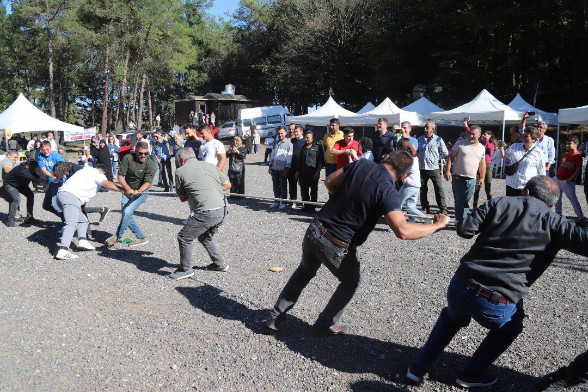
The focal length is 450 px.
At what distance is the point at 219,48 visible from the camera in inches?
2050

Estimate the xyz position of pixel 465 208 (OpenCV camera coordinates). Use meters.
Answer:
(2.84, 0.21, 7.46)

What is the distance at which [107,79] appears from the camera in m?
33.6

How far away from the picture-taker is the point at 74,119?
49875mm

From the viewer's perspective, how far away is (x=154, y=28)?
3434cm

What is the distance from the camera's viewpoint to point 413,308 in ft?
15.2

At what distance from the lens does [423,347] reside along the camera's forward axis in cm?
322

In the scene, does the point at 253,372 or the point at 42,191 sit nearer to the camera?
the point at 253,372

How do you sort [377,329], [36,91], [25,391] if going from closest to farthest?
[25,391] < [377,329] < [36,91]

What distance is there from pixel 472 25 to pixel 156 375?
2854 cm

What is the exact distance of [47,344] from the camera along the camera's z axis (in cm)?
402

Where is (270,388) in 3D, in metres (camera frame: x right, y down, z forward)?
(-0.17, 1.41, 3.30)

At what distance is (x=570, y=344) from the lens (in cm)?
381

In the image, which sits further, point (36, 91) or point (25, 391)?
point (36, 91)

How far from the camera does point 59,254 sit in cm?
655

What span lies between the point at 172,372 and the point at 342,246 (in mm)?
1644

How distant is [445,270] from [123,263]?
4.38 meters

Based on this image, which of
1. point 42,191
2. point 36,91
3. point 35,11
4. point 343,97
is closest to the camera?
point 42,191

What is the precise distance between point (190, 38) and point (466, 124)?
42191 millimetres

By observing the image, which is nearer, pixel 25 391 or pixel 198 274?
pixel 25 391

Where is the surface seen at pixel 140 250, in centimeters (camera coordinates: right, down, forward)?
(-238, 84, 701)

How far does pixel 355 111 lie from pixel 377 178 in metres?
35.8

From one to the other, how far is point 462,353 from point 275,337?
1584 millimetres
